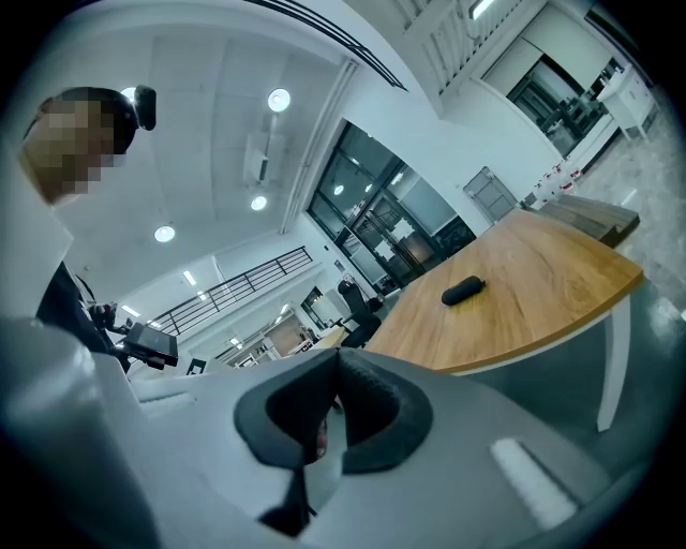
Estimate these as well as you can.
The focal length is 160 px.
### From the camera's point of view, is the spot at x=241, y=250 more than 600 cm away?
nope

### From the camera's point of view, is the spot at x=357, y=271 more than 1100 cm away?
nope

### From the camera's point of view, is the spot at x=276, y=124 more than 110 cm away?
yep

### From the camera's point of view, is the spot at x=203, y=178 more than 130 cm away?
yep

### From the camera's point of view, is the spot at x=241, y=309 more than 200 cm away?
yep

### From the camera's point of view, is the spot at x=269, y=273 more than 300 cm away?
yep

